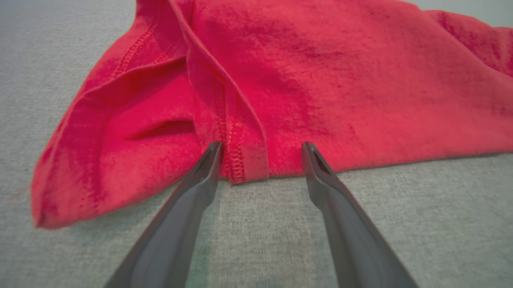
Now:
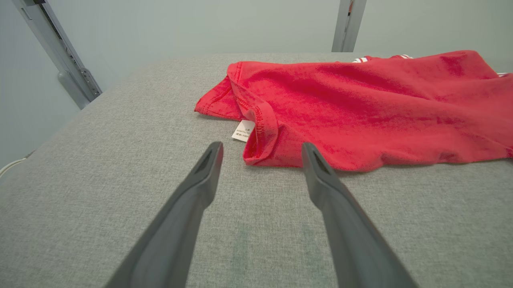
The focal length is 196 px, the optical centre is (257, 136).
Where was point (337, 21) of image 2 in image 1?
out of view
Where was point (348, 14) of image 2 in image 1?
out of view
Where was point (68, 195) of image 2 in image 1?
out of view
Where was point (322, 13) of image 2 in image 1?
out of view
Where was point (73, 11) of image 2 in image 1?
out of view
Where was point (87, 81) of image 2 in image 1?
out of view
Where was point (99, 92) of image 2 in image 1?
out of view
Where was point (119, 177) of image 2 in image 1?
out of view
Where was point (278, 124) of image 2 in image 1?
moved
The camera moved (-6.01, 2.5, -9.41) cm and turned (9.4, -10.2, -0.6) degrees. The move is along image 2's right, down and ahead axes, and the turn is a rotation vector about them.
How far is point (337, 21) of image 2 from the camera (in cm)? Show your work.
In image 1: out of view, so can't triangulate
Depth by eye ≈ 61.6 cm
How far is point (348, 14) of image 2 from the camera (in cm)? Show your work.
In image 1: out of view, so can't triangulate
Depth by eye ≈ 60.5 cm
